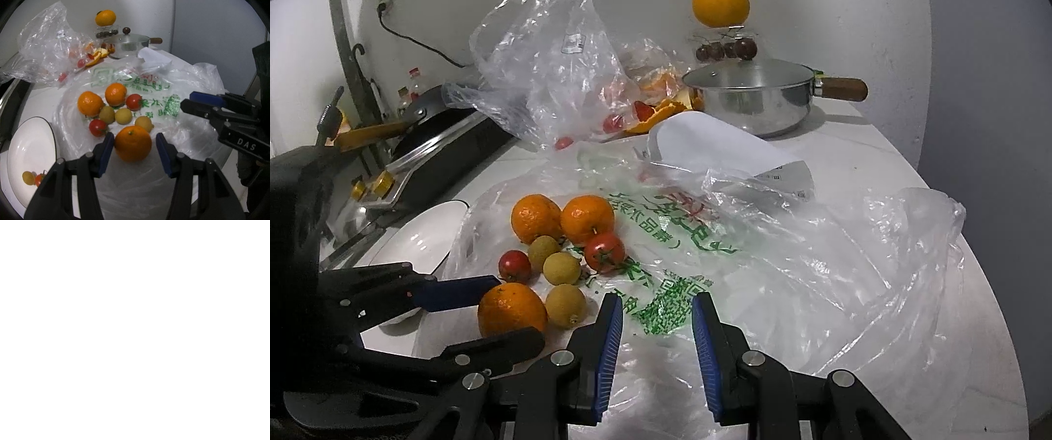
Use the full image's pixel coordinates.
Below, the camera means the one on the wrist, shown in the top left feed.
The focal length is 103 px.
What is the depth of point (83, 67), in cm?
27.1
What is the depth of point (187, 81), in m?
0.201
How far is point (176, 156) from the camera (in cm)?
7.2
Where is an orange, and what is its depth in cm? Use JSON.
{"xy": [133, 145], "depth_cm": 10.0}
